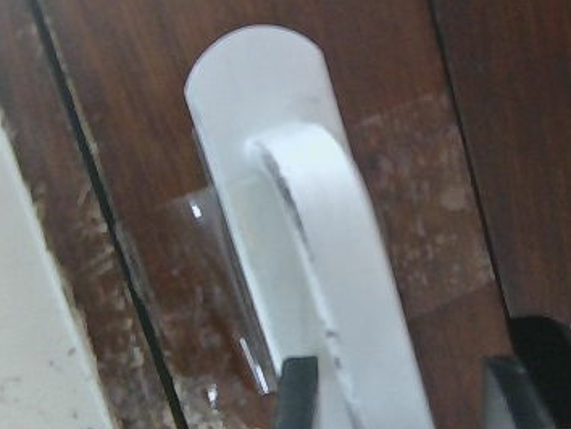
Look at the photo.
Pixel (31, 395) is how far from the camera?
The estimated depth of pixel (31, 395) from the camera is 6.5 inches.

What's the spatial distance between pixel (31, 395) and pixel (544, 221)?
The direct distance between pixel (31, 395) and pixel (544, 221) works out to 4.8 inches.

What is the distance between the camera and pixel (544, 221)?
By my estimate, pixel (544, 221) is 7.0 inches from the camera.

How far into the scene is pixel (268, 321), counting from the camera?
The camera is separated from pixel (268, 321) by 6.4 inches.

